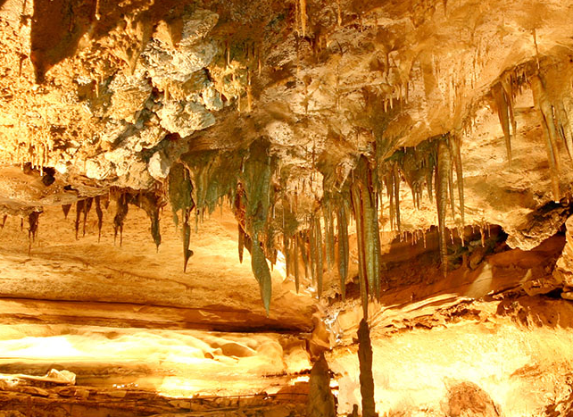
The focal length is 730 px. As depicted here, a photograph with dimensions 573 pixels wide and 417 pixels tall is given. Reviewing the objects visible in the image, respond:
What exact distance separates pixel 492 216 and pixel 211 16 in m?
6.04

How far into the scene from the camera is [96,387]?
16.1m

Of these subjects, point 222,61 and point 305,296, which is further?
point 305,296

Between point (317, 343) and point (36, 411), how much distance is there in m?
5.68

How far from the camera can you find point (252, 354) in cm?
1589

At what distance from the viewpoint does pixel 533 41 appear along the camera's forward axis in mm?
7006

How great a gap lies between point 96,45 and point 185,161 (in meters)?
2.62

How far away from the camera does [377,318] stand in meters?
12.4

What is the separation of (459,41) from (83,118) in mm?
3731

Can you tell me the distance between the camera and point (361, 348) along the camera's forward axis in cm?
768

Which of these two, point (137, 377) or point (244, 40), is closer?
point (244, 40)

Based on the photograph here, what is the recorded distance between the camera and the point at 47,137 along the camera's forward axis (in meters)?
7.52

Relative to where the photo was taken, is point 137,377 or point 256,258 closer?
point 256,258

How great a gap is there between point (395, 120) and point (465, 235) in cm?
426

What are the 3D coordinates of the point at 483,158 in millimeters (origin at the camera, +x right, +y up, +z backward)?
(2635, 668, -9499)

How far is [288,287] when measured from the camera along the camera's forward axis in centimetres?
1444

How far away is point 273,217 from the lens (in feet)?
34.4

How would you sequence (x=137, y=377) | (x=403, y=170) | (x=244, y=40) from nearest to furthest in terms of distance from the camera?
1. (x=244, y=40)
2. (x=403, y=170)
3. (x=137, y=377)

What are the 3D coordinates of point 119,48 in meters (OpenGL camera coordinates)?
(-1.41, 1.36, -6.28)

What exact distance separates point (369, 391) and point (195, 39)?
154 inches

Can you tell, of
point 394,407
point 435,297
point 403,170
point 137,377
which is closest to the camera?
point 403,170

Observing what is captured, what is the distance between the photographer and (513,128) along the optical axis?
26.2 feet

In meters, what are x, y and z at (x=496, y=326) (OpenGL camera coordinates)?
(3.29, -1.85, -11.17)
